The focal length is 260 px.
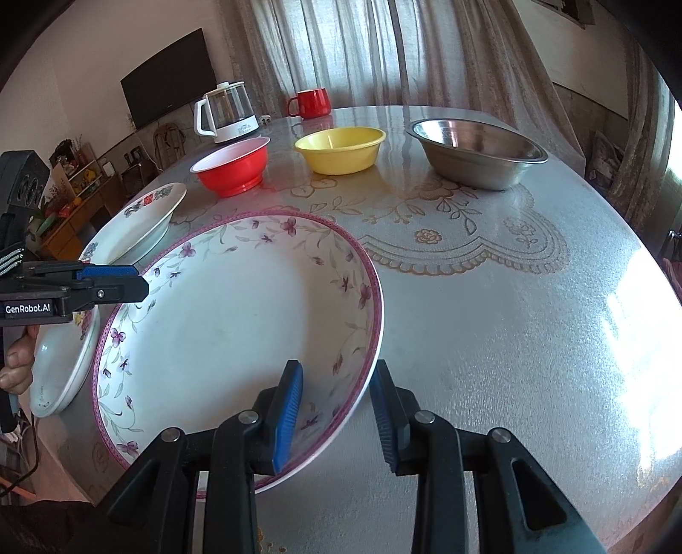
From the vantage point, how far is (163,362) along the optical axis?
0.475 ft

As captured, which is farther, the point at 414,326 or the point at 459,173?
the point at 459,173

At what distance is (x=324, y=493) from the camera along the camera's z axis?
92 millimetres

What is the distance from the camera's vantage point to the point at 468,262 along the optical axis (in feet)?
0.550

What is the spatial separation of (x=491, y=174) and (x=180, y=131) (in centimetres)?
239.9

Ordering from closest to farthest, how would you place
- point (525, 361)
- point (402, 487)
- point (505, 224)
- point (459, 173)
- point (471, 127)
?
point (402, 487) → point (525, 361) → point (505, 224) → point (459, 173) → point (471, 127)

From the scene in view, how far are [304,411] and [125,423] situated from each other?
120 mm

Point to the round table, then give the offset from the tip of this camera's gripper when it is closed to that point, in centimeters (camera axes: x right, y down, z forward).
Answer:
(512,320), offset (10.7, -2.3, 0.3)

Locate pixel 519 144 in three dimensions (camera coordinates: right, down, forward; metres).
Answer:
(0.224, -0.185, 0.216)

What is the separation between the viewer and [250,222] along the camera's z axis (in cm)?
20.1

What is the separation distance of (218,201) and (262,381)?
0.270 meters

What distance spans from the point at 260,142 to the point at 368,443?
1.204 ft

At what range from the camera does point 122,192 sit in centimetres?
191.2

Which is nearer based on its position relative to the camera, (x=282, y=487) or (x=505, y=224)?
(x=282, y=487)

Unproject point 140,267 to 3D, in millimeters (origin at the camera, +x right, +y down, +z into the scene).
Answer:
(-221, -34, 237)

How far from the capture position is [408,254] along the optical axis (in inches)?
7.12

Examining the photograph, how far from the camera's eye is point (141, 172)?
176.9 cm

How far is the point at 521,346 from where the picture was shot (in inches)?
4.72
